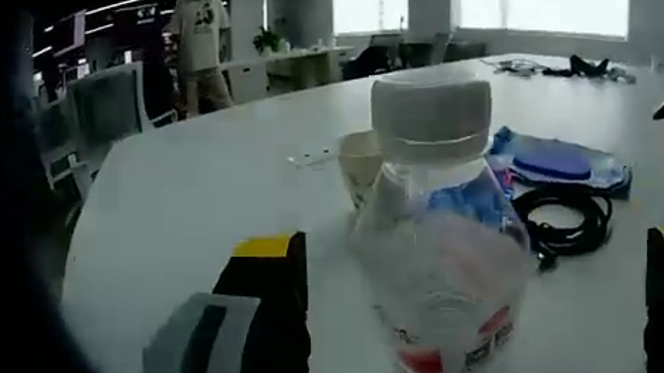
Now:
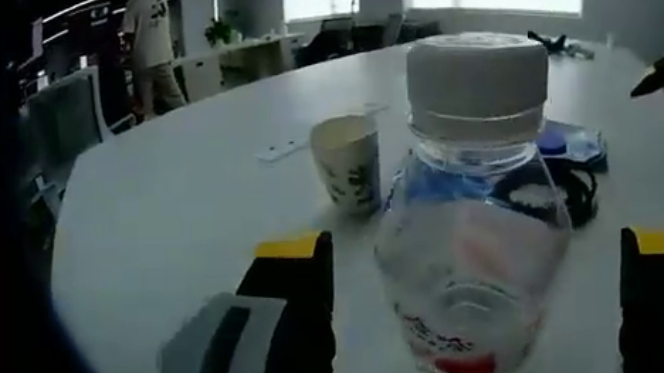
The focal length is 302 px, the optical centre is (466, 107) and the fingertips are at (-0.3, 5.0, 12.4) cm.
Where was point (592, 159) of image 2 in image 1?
[614, 186]
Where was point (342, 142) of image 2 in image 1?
[368, 154]
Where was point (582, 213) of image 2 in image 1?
[595, 237]
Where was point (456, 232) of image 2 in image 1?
[424, 239]
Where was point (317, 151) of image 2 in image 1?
[343, 160]
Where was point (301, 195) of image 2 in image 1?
[324, 200]
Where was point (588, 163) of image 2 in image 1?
[609, 190]
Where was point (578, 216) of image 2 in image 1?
[590, 240]
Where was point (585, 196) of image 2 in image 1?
[600, 220]
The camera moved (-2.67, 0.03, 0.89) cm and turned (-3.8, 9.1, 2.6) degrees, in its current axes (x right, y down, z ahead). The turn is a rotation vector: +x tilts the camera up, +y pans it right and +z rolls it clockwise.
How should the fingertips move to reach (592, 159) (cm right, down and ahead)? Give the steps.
In image 1: (614, 186)
Lens distortion: too large to triangulate
Depth ≈ 33.5 cm
Right of the camera ≈ 15.0 cm
Down from the camera ≈ 6.2 cm
From the fingertips = (right, down, depth) − fingertips = (15.0, 6.2, 33.5) − (-0.3, 5.0, 12.4) = (15.3, 1.2, 21.1) cm
If I closed now, would that point be between the fingertips? no
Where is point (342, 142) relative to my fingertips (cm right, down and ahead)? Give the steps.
In image 1: (368, 154)
Lens distortion: too large to triangulate
Depth ≈ 26.7 cm
Right of the camera ≈ -11.7 cm
Down from the camera ≈ 3.3 cm
From the fingertips = (right, down, depth) − fingertips = (-11.7, 3.3, 26.7) − (-0.3, 5.0, 12.4) = (-11.4, -1.7, 14.3) cm
If I closed now, would that point be between the fingertips? no
